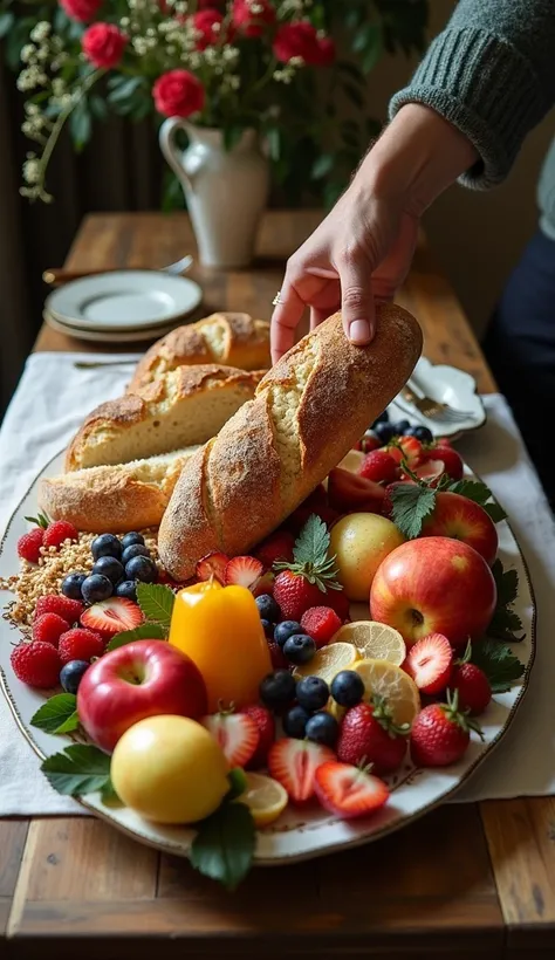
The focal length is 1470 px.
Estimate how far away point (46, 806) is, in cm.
95.2
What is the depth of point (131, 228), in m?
1.96
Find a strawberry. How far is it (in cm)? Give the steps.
Pixel: (306, 571)
Edge pixels: (289, 619), (322, 521)
Size in pixels = sqrt((322 - 289)^2 + (619 - 521)^2) = 103 px
Real size: about 7.6 cm
Distance from the camera = focal length * real size / size in pixels = 1470 * 7.6 / 103 = 108.5 cm
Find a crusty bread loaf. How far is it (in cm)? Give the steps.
Pixel: (285, 438)
Edge pixels: (163, 562), (409, 314)
Size in pixels = sqrt((409 - 163)^2 + (562 - 314)^2) = 349 px
Real size: about 27.0 cm
Distance from the camera = focal length * real size / size in pixels = 1470 * 27.0 / 349 = 113.7 cm
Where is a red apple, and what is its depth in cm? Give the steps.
Pixel: (138, 690)
Edge pixels: (77, 711), (198, 669)
Size in pixels = sqrt((198 - 77)^2 + (711 - 669)^2) = 128 px
Real size: about 8.3 cm
Distance from the camera = focal length * real size / size in pixels = 1470 * 8.3 / 128 = 95.3 cm
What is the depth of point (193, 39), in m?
1.65
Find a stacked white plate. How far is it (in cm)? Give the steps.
Pixel: (122, 306)
Edge pixels: (43, 314), (201, 297)
Size in pixels = sqrt((201 - 43)^2 + (314 - 297)^2) = 159 px
Real size: about 17.7 cm
Distance from the camera = focal length * real size / size in pixels = 1470 * 17.7 / 159 = 163.6 cm
